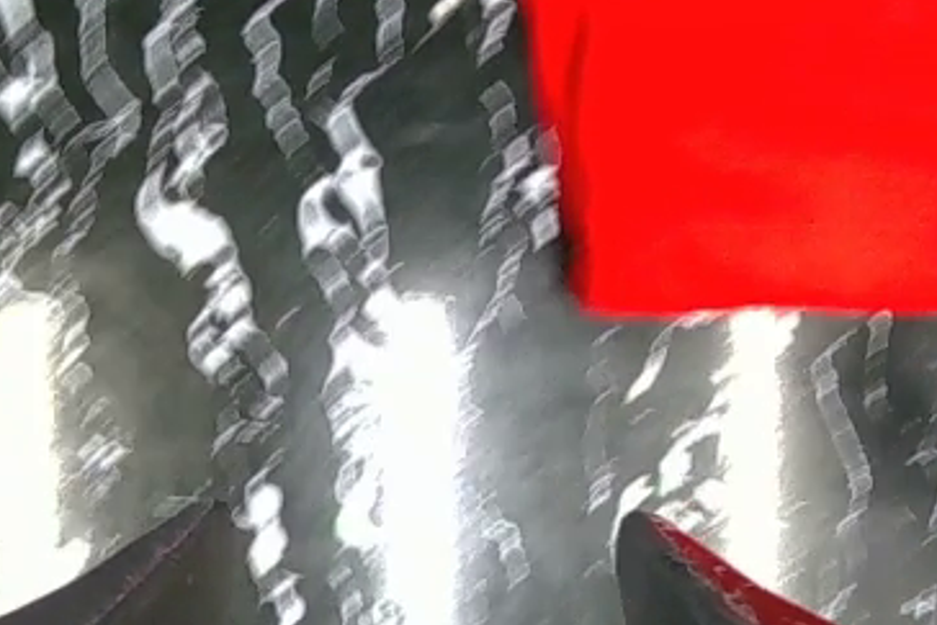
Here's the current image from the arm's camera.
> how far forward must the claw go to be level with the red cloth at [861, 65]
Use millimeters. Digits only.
241
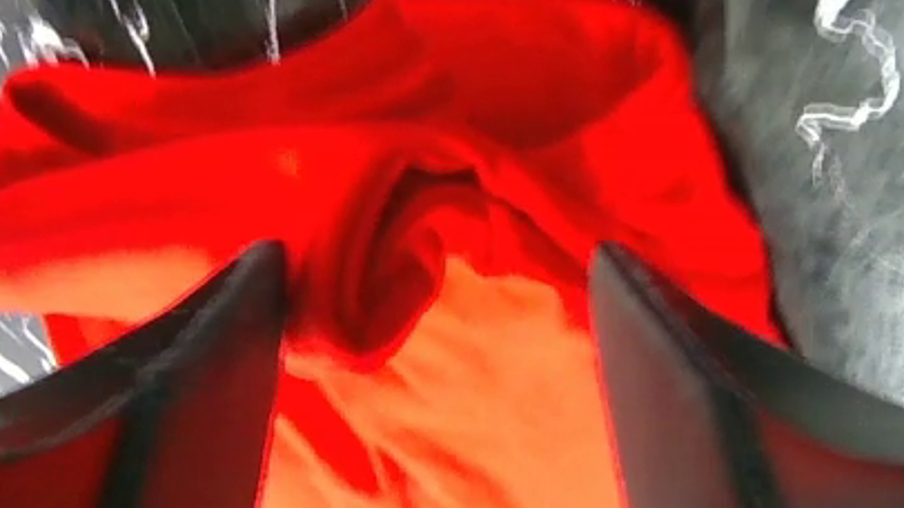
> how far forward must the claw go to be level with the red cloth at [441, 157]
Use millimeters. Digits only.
25
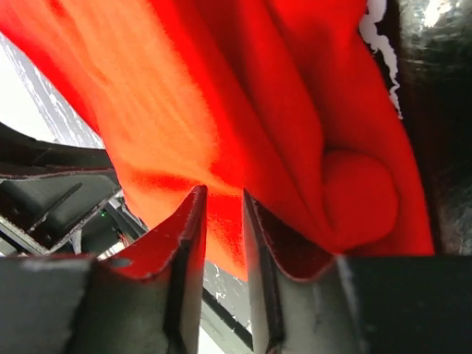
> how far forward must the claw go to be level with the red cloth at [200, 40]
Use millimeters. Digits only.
9
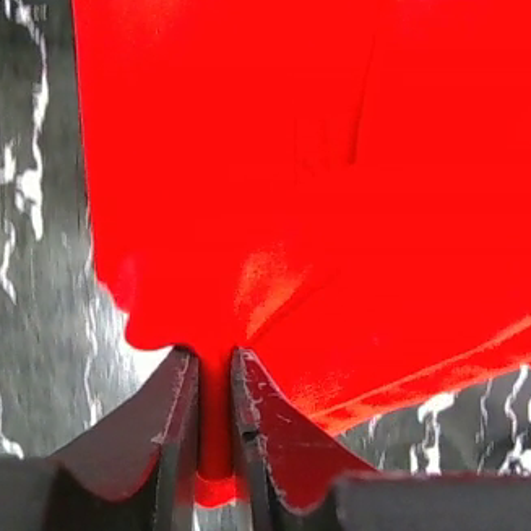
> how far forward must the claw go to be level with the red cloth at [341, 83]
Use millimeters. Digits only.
164
